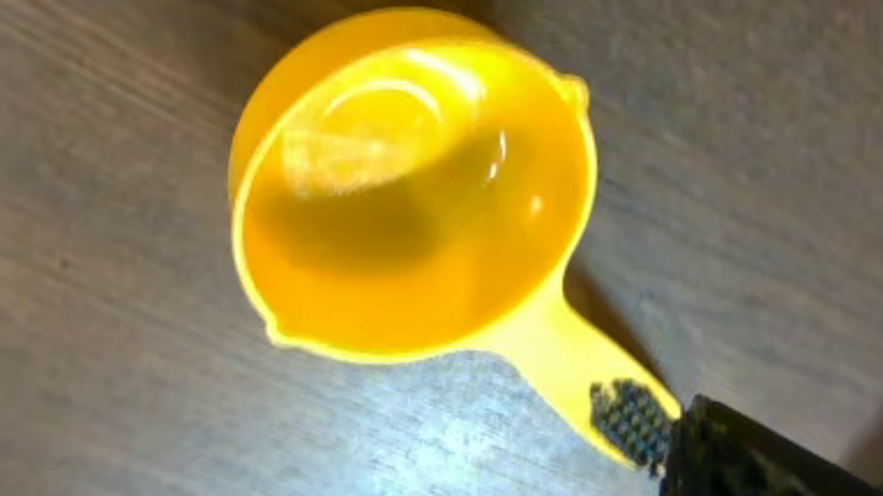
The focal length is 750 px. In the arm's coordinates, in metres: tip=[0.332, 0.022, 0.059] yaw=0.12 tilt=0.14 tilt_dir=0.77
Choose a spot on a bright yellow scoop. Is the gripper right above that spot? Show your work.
Bright yellow scoop: pixel (416, 160)
Where the gripper would land: (297, 239)
Offset right in the picture ≈ 0.026 m
Offset up in the picture ≈ 0.012 m
Picture right, in the arm's axes = (cos(yaw), sin(yaw)) = (cos(0.12), sin(0.12)) = (0.993, 0.120)
Picture up, in the arm's axes = (-sin(yaw), cos(yaw)) = (-0.120, 0.993)
Move = offset right · picture right + offset up · picture up = 0.026 · (0.993, 0.120) + 0.012 · (-0.120, 0.993) = (0.024, 0.015) m
New position = tip + move = (0.332, 0.022) + (0.024, 0.015) = (0.356, 0.037) m
Length of the move = √(0.024² + 0.015²) = 0.028 m
Lined up (within 0.02 m)? 0.028 ≥ 0.02, so no
